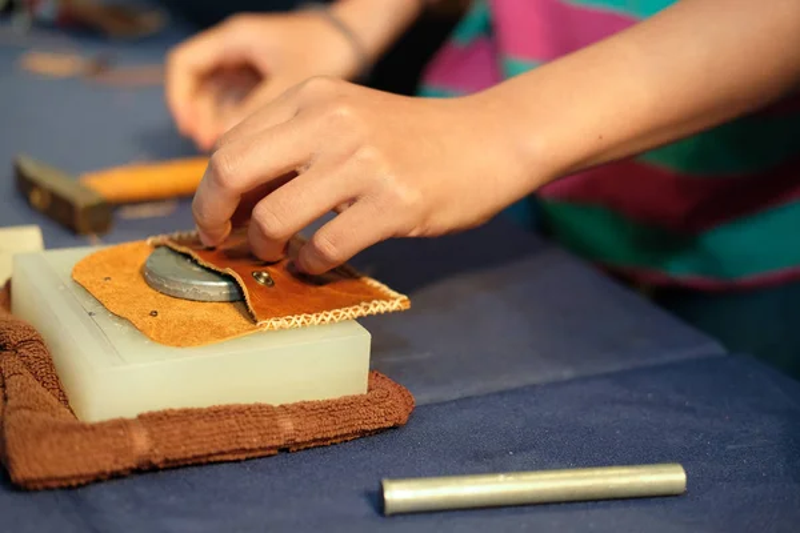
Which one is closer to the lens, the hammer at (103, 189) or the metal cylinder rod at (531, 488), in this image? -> metal cylinder rod
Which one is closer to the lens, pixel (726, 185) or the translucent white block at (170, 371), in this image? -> translucent white block at (170, 371)
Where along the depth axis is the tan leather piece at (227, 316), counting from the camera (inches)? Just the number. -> 20
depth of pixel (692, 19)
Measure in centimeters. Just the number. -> 57
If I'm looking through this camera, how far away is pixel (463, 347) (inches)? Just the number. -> 23
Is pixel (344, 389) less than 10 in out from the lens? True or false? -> false
